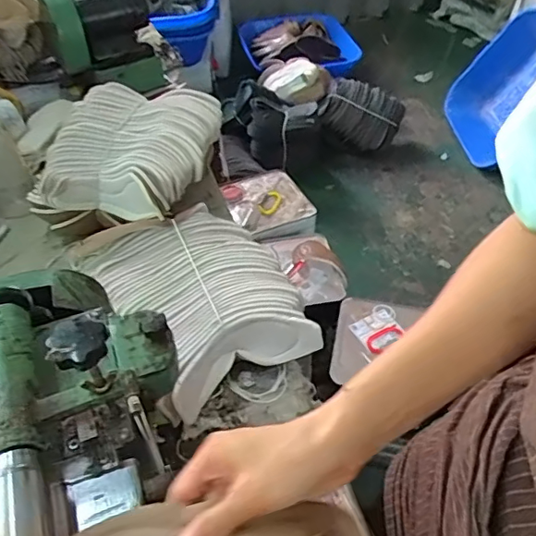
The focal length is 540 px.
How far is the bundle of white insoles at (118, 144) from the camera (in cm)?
94.3
